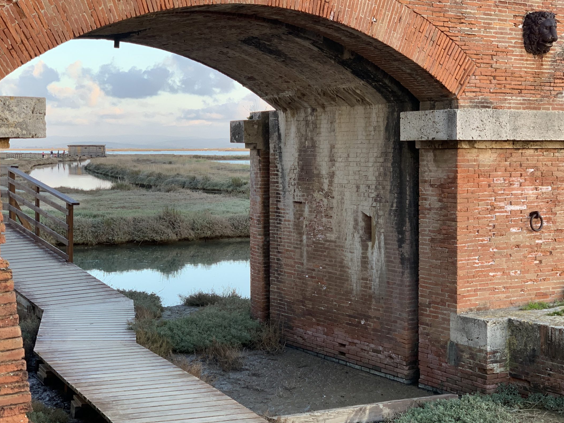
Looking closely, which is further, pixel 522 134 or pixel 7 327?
pixel 522 134

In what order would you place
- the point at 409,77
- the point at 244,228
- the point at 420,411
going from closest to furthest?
1. the point at 420,411
2. the point at 409,77
3. the point at 244,228

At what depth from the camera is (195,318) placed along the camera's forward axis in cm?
1130

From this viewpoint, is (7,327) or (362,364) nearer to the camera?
(7,327)

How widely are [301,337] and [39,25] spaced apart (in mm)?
6399

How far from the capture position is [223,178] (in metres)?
40.4

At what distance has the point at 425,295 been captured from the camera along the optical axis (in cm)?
849

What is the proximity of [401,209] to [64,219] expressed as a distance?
49.9 ft

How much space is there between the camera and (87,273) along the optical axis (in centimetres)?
1116

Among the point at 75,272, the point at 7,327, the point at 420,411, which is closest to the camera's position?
the point at 7,327

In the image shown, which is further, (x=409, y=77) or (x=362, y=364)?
(x=362, y=364)

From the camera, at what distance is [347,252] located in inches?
382

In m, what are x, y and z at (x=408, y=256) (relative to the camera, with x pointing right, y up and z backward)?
(1.64, -0.58, -8.79)

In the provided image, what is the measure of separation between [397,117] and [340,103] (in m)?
1.13

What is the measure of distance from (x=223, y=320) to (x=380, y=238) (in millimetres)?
3460

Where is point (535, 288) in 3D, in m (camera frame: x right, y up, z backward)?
(3.20, -0.97, -8.55)

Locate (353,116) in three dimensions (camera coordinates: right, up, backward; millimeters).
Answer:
(1007, 1343, -9577)

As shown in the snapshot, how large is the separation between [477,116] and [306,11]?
2.42 metres

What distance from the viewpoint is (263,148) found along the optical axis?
445 inches

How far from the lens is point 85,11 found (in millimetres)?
6005

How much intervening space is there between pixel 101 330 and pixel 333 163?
3.96 metres

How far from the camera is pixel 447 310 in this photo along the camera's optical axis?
26.8ft

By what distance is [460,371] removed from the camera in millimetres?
8011
